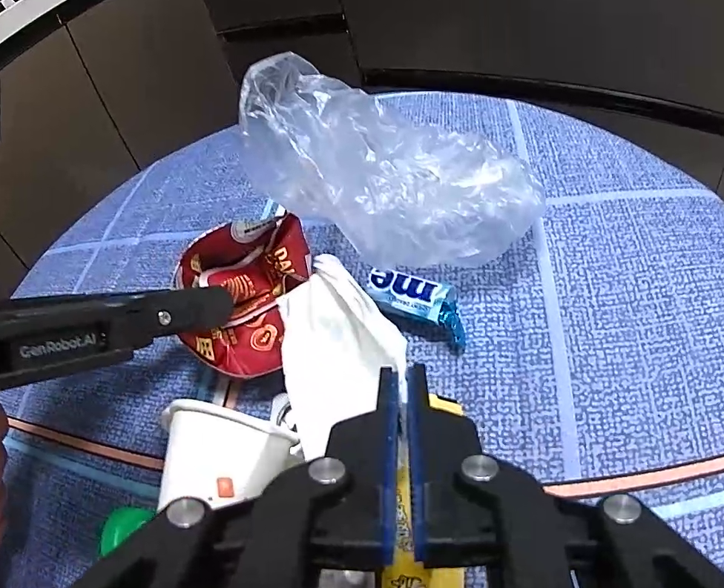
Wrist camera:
Guess how far the spot at (485, 286) is from the lens.

21.1 centimetres

Is the spot at (289, 283) less than 50 centimetres out from the lens? Yes or no?

yes

Calculate the distance from the spot at (485, 286) to the spot at (333, 60).

74.6 centimetres

Need depth of the spot at (100, 3) from the camera.

61.6 centimetres

The spot at (333, 60) and the spot at (308, 78): which one is nearer to the camera?

the spot at (308, 78)

